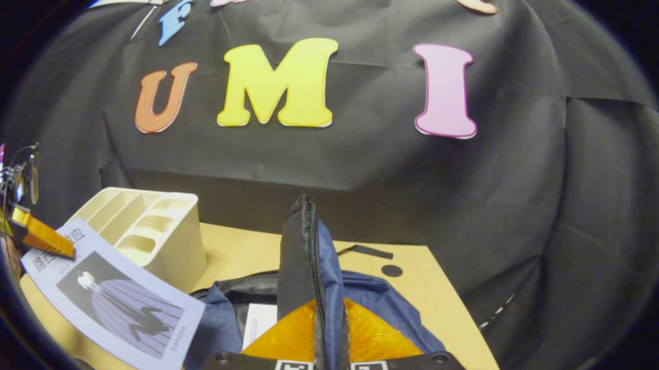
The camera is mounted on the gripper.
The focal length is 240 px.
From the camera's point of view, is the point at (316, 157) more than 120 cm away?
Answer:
no
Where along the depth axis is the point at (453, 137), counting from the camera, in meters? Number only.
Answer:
0.524
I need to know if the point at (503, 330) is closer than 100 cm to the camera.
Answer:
yes
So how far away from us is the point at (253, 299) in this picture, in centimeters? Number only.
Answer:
35.2
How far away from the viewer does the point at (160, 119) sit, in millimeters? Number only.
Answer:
640
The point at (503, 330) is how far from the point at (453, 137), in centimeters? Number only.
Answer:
78.7
